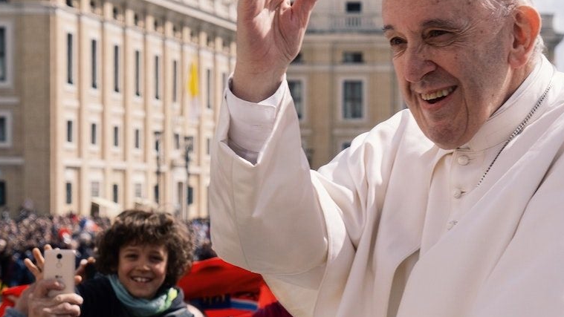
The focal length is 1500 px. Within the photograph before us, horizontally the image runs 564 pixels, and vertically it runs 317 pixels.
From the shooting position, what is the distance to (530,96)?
8.69 ft

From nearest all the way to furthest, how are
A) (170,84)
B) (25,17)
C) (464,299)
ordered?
(464,299), (25,17), (170,84)

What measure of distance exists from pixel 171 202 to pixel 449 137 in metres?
63.9

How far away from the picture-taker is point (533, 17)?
2.64 m

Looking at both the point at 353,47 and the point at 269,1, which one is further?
the point at 353,47

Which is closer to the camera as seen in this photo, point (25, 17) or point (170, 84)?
point (25, 17)

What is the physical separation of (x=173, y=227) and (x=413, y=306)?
11.9 feet

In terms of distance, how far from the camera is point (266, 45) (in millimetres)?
2593

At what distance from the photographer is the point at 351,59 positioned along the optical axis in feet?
260

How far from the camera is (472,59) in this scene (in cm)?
255

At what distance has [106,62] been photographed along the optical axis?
61.5 metres

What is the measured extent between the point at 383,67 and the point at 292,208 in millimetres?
76734

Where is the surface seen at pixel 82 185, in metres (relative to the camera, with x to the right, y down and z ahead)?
(-7.66, 1.04, 58.45)

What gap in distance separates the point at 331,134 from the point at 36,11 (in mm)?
25541

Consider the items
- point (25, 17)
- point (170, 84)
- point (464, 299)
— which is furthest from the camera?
point (170, 84)

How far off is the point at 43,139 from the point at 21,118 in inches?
47.6

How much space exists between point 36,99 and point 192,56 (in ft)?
51.7

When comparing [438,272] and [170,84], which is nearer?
[438,272]

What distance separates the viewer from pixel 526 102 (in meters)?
2.64

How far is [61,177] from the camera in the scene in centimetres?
5659

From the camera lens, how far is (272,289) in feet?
9.35

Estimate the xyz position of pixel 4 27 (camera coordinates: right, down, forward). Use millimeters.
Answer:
(-10256, -4875, 56840)

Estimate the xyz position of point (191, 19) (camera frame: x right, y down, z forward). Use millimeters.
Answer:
(-4219, -6499, 70906)
